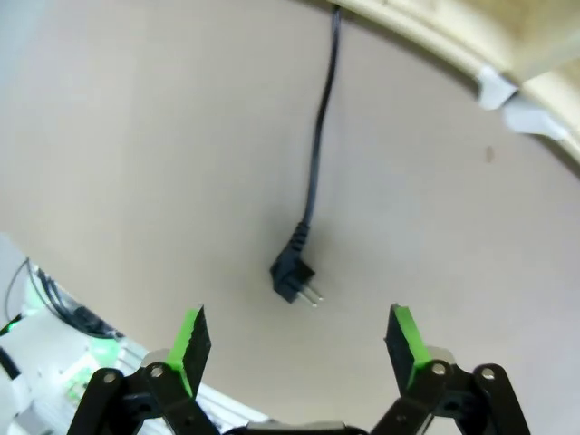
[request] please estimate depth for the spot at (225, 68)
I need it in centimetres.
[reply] about 29 cm
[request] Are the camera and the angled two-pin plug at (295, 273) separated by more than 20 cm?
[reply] yes
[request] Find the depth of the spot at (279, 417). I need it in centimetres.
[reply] about 32 cm
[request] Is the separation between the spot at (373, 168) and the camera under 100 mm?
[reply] no
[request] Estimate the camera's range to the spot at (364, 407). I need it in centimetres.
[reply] about 31 cm
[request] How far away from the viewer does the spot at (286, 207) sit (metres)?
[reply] about 0.30 m
